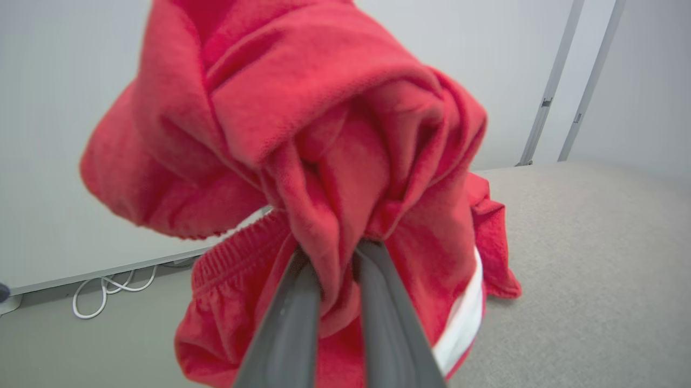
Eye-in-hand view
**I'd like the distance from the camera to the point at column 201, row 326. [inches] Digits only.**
4

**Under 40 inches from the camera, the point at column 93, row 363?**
yes

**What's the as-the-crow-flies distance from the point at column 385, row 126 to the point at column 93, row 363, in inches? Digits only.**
32

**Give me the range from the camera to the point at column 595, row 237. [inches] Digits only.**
15

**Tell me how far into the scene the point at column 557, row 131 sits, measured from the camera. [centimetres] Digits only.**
111

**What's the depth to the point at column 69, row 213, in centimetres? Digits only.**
58

